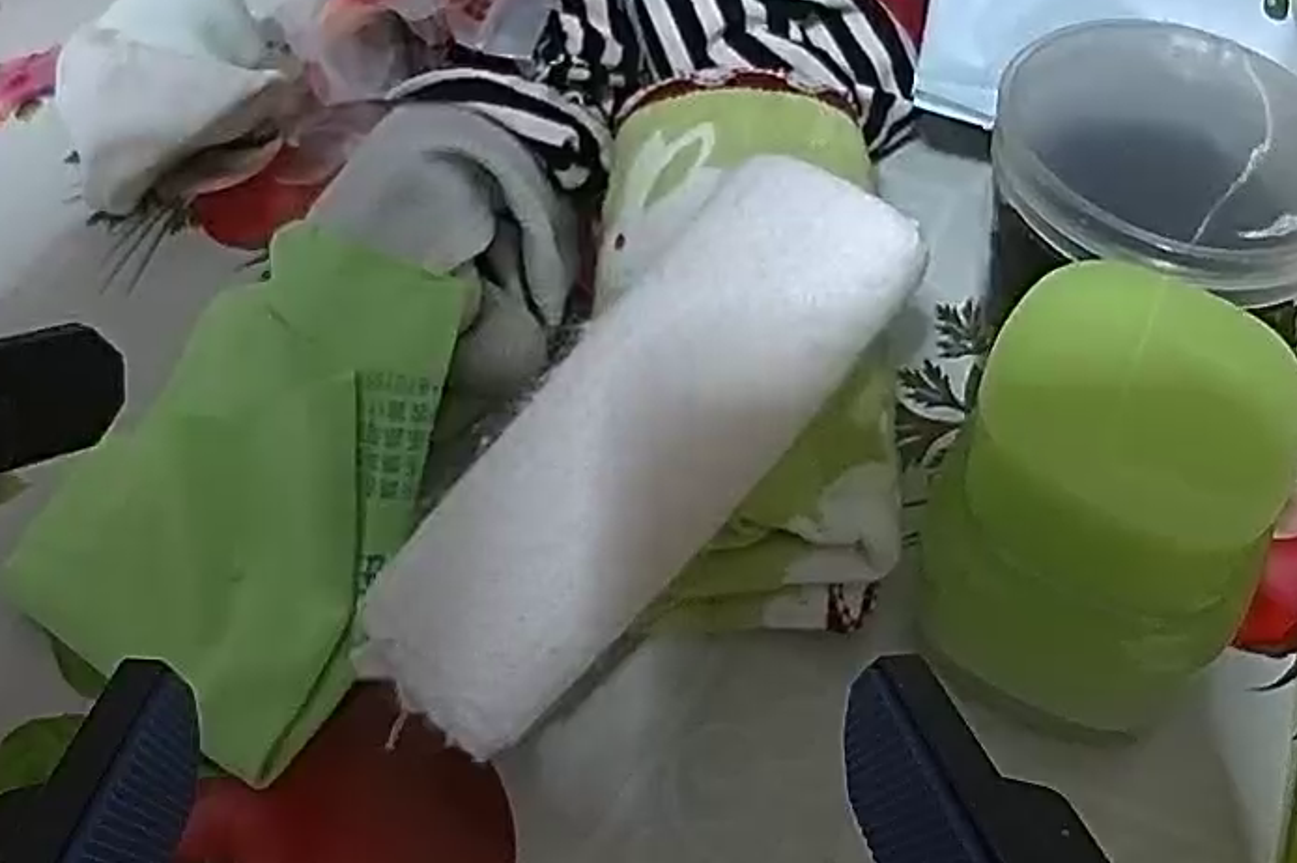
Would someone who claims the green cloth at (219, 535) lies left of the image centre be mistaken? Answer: No.
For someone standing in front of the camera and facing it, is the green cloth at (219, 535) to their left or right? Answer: Right.
